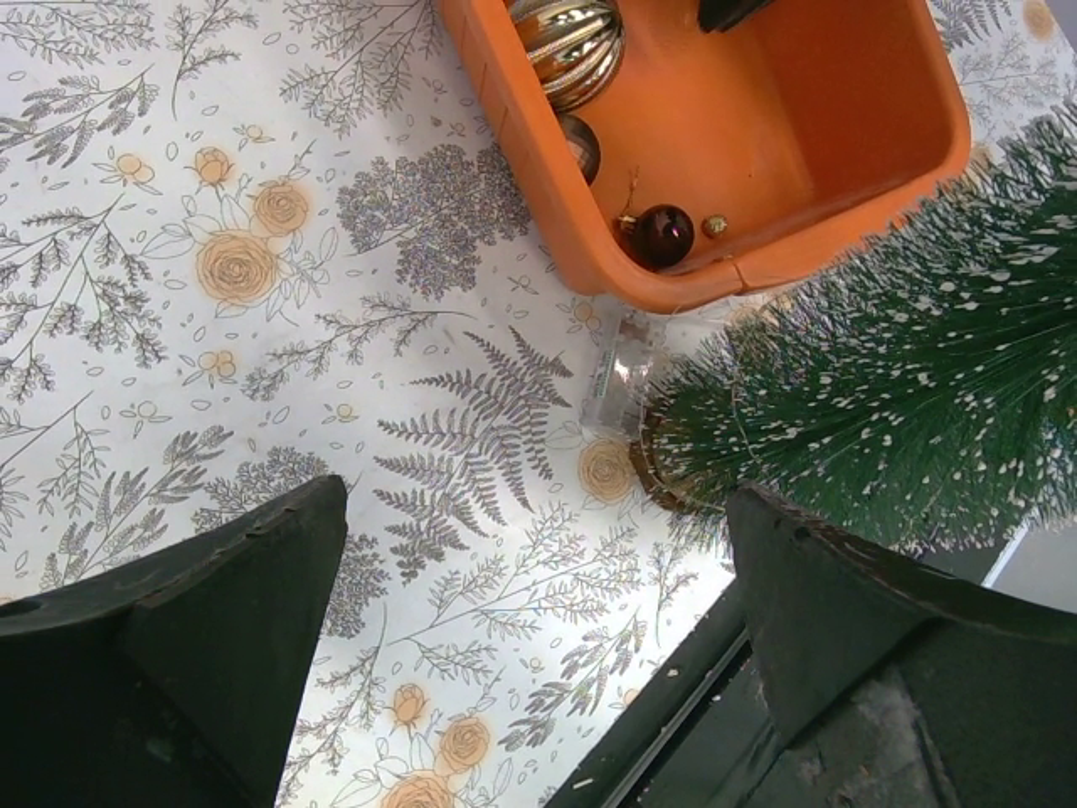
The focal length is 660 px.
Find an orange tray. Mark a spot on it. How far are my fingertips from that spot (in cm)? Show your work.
Where the fingertips would meet: at (532, 495), depth ≈ 14.9 cm
Orange tray: at (805, 125), depth ≈ 46.2 cm
Forward = object depth - fingertip depth = 46.2 - 14.9 = 31.3 cm
Right of the fingertips ≈ 18.9 cm
Down from the fingertips ≈ -22.1 cm
Distance = √(forward² + right² + down²) = √(31.3² + 18.9² + (-22.1)²) = 42.7 cm
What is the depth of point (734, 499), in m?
0.144
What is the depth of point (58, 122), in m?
0.322
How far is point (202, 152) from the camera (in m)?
0.344
